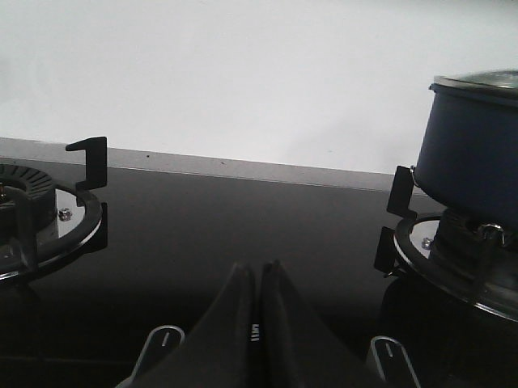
Tool tip moves 0.21 metres along its heading. Still short of the pot seen at (473, 153) afterwards? True or false?

False.

